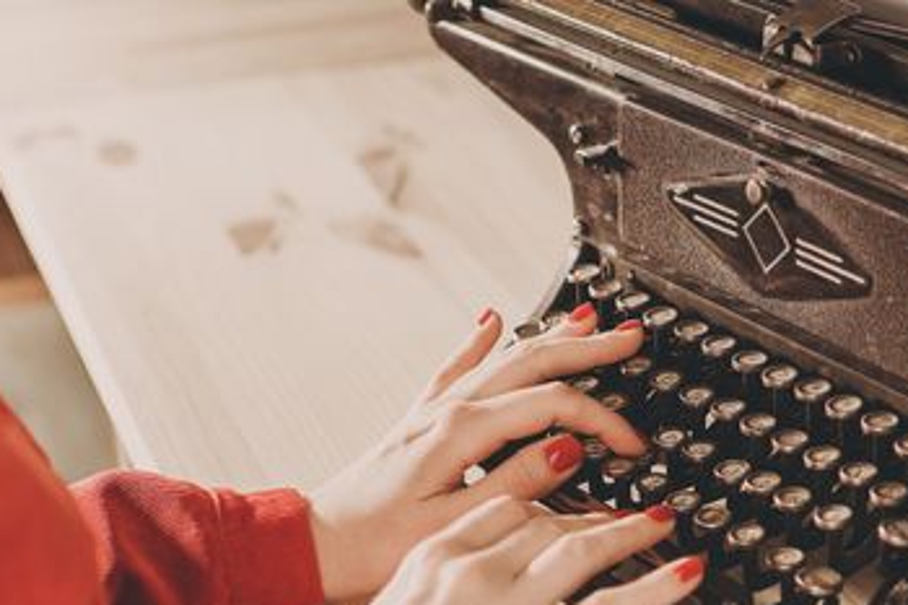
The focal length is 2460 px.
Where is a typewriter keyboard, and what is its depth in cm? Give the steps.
Location: (761, 473)
Edge pixels: (543, 312), (901, 577)
Apparent size = √((901 - 543)² + (577 - 312)²) = 445 px
Actual size ≈ 21.7 cm
Distance from the camera = focal length × actual size / apparent size = 2460 × 21.7 / 445 = 120.0 cm
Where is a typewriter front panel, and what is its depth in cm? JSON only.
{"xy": [779, 240], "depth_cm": 123.2}
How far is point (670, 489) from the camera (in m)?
1.23
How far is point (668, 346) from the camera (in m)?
1.31
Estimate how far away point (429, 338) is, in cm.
145.6
